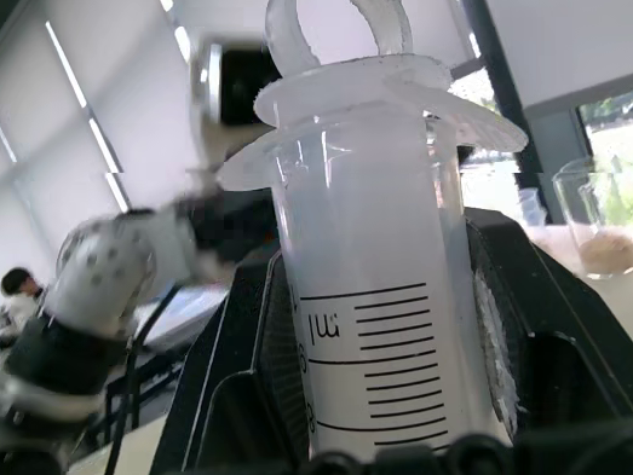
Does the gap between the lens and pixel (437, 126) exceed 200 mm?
no
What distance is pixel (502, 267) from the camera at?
7.2 cm
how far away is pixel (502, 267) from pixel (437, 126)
2.7 cm
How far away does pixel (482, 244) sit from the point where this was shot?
7.9 cm
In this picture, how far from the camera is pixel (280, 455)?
7.1 cm
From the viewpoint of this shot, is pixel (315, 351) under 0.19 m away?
yes
